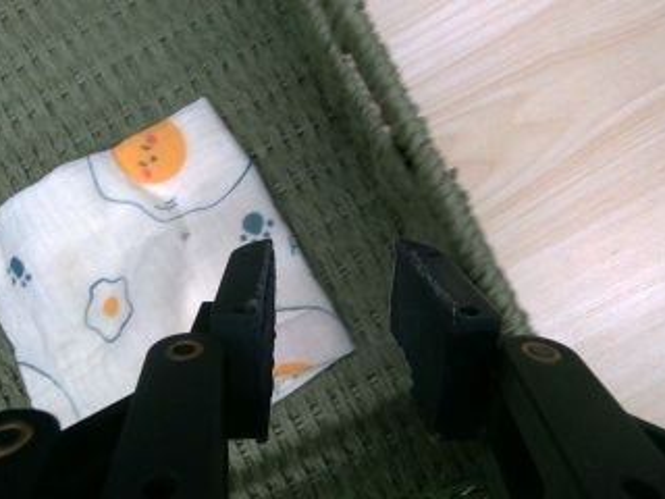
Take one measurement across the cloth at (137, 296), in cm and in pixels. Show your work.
Real size ≈ 14.6 cm
Edge pixels: (16, 355), (285, 227)
Size in pixels = sqrt((285 - 16)^2 + (355 - 227)^2) = 298 px
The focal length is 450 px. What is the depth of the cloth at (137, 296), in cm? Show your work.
Depth = focal length * real size / size in pixels = 450 * 14.6 / 298 = 22.0 cm
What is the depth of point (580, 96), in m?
0.217
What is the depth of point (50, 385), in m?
0.216
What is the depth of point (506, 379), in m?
0.067
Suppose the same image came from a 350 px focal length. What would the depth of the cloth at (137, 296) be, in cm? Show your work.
Depth = focal length * real size / size in pixels = 350 * 14.6 / 298 = 17.1 cm
